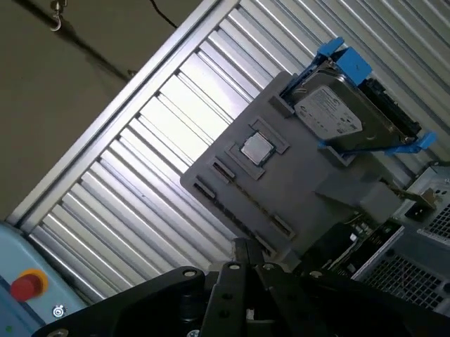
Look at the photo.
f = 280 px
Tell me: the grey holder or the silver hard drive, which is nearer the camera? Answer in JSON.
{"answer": "silver hard drive"}

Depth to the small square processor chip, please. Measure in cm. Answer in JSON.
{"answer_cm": 35.9}

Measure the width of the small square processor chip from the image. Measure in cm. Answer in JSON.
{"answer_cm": 3.5}

